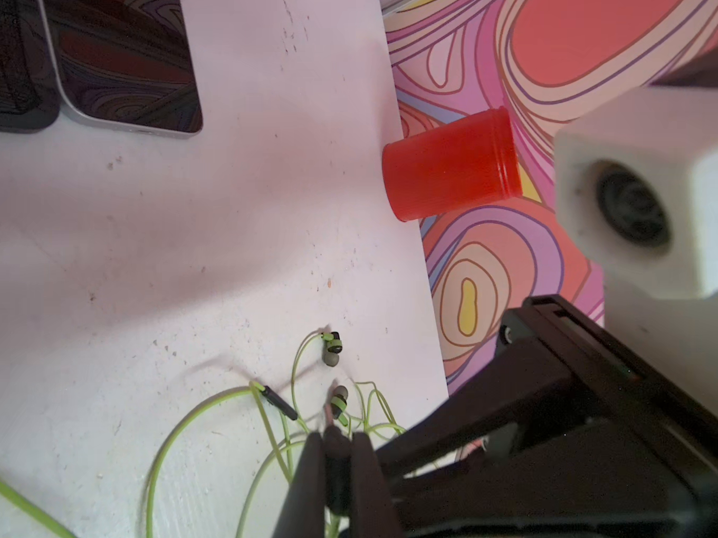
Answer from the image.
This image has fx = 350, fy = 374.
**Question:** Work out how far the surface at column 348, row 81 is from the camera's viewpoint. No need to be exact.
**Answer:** 40 cm

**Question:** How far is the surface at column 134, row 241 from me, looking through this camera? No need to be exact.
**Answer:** 15 cm

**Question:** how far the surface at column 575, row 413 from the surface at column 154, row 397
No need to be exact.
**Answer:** 16 cm

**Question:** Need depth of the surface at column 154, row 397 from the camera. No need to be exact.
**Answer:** 15 cm

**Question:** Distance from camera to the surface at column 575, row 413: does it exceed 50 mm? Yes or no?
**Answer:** Yes

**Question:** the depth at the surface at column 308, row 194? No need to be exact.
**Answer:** 29 cm

